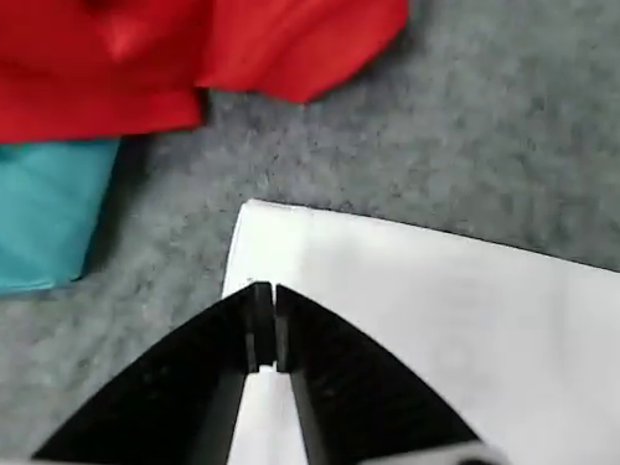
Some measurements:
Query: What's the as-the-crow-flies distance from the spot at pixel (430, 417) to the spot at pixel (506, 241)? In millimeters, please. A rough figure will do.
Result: About 98 mm.
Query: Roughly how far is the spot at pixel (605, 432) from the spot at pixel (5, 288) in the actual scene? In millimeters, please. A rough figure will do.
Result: Somewhere around 178 mm.
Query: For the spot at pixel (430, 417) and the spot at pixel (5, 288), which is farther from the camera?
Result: the spot at pixel (5, 288)
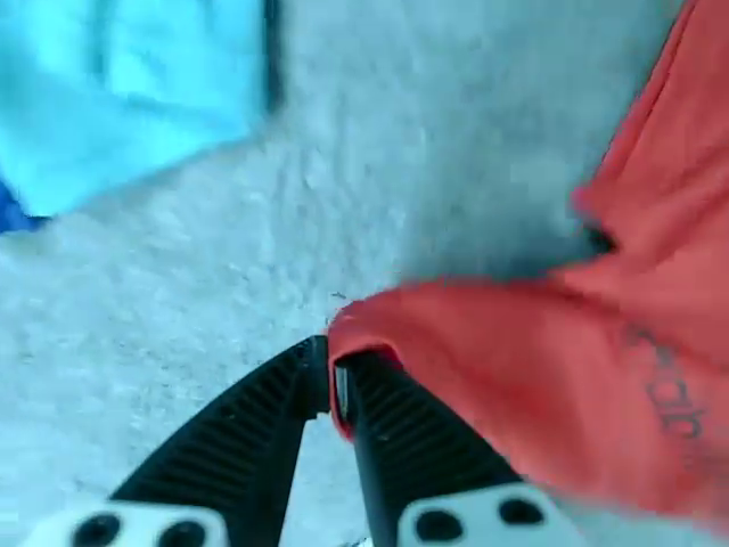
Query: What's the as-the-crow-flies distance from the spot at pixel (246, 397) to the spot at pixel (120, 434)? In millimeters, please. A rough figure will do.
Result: About 158 mm.
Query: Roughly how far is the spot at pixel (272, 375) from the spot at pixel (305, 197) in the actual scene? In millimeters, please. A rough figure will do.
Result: Somewhere around 84 mm.
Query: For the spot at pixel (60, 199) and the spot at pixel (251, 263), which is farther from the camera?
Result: the spot at pixel (251, 263)
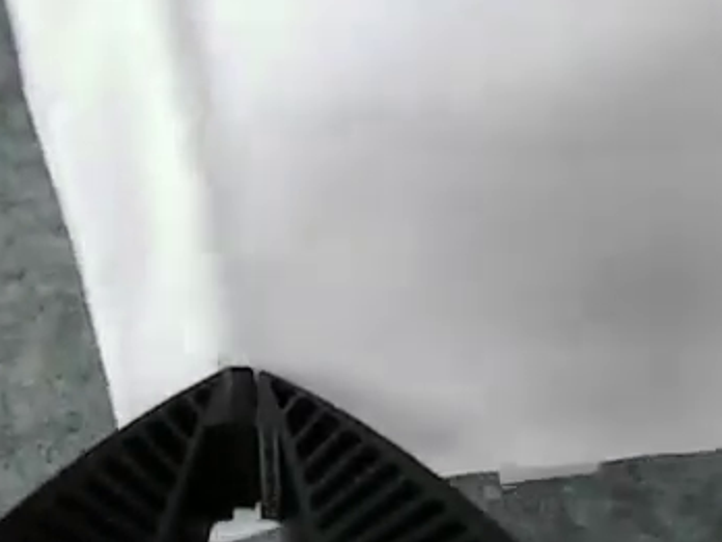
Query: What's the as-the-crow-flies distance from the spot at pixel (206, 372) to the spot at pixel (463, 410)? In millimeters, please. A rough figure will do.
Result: About 39 mm.
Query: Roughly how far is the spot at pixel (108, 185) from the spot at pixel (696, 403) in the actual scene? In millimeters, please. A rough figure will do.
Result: Somewhere around 91 mm.
